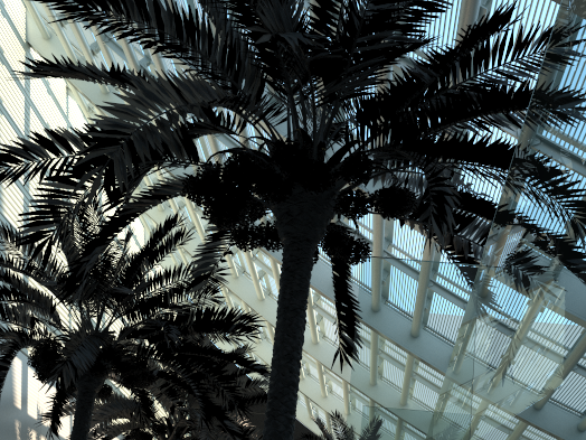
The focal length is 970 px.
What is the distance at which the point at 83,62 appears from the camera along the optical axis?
2257 cm

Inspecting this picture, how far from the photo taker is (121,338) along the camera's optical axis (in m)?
13.6

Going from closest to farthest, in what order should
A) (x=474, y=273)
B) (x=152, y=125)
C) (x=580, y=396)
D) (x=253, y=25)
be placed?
(x=580, y=396)
(x=474, y=273)
(x=152, y=125)
(x=253, y=25)

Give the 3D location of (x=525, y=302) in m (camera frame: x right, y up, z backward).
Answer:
(0.63, -0.22, -2.59)

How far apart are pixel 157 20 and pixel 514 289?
486cm

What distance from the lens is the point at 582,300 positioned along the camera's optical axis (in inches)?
71.2

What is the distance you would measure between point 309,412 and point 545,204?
113 feet

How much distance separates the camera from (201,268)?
9.99m

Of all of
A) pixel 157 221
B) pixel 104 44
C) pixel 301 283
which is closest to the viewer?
pixel 301 283

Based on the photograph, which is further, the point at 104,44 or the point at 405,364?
the point at 104,44

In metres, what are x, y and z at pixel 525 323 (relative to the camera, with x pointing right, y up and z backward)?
(0.62, -0.27, -2.55)

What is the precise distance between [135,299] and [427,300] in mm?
11271

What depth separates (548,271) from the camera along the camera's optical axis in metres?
2.25

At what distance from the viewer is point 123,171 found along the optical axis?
21.0ft

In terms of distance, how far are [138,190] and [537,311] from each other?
85.9ft

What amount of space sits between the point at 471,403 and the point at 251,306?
74.4 feet

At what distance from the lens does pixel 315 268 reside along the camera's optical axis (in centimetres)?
2025

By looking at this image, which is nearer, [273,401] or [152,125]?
[152,125]

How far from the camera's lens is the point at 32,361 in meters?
13.3

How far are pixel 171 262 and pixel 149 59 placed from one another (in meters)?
15.5

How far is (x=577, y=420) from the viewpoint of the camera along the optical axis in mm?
1731

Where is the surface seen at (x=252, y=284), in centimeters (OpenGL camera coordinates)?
(-110, -178, -2668)

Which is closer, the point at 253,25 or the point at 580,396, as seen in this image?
the point at 580,396
